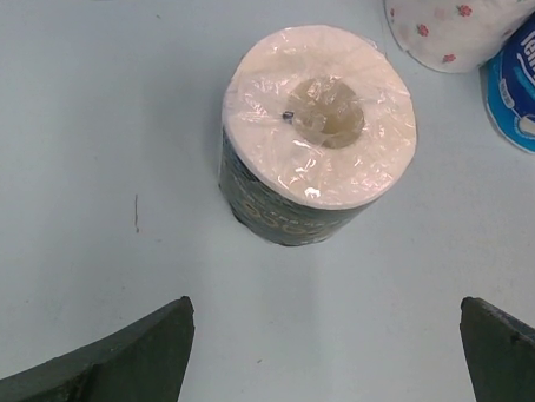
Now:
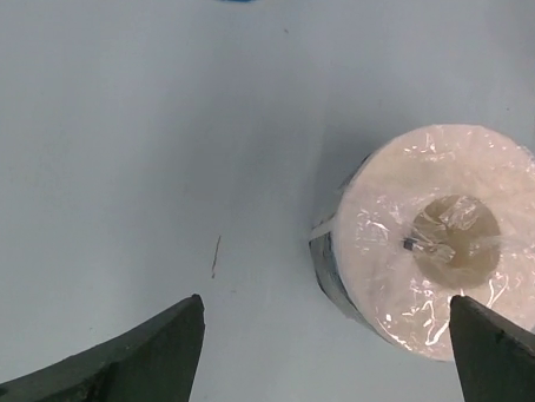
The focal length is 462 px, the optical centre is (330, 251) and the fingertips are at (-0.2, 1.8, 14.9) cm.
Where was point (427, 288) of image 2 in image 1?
[311, 148]
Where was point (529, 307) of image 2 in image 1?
[397, 151]
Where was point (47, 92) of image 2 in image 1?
out of view
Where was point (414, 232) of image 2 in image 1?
[290, 107]
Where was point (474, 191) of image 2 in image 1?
[330, 72]
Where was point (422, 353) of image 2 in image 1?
[322, 202]
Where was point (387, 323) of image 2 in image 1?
[287, 181]
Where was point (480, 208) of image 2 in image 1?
[338, 83]
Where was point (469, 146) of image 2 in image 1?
[319, 40]
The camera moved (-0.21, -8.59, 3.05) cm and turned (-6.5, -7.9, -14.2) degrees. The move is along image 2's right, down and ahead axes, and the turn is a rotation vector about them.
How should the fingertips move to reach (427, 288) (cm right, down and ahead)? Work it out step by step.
Match in image 1: (311, 148)
Lens distortion: small
With the camera's turn undone = (311, 148) rotated by (6.5, 7.9, 14.2) degrees = (408, 97)
Parallax in y = 97 - 288 = -191 px
Pixels from centre = 97 - 251 = -154 px
Depth = (focal length · move down - pixels from centre · move ahead) / parallax = (462 · (-8.59) - (-154) · 3.05) / (-191) = (-3968.58 - (-469.7)) / (-191) = -3498.88 / (-191) = 18.3 cm
Right of the camera = (x - centre x) · depth / focal length = (427 - 330) · 18.3 / 462 = 3.8 cm
Down from the camera = (y - centre y) · depth / focal length = (288 - 251) · 18.3 / 462 = 1.5 cm
From the fingertips = (right, down, depth) - fingertips = (3.8, 1.5, 18.3) - (-0.2, 1.8, 14.9) = (4.0, -0.3, 3.4) cm
Between the fingers? no
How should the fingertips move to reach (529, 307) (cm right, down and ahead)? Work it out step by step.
Match in image 1: (397, 151)
Lens distortion: small
With the camera's turn undone = (397, 151) rotated by (6.5, 7.9, 14.2) degrees = (497, 120)
Parallax in y = 120 - 307 = -187 px
Pixels from centre = 120 - 251 = -131 px
Depth = (focal length · move down - pixels from centre · move ahead) / parallax = (462 · (-8.59) - (-131) · 3.05) / (-187) = (-3968.58 - (-399.55)) / (-187) = -3569.03 / (-187) = 19.1 cm
Right of the camera = (x - centre x) · depth / focal length = (529 - 330) · 19.1 / 462 = 8.2 cm
Down from the camera = (y - centre y) · depth / focal length = (307 - 251) · 19.1 / 462 = 2.3 cm
From the fingertips = (right, down, depth) - fingertips = (8.2, 2.3, 19.1) - (-0.2, 1.8, 14.9) = (8.4, 0.5, 4.2) cm
Between the fingers? no
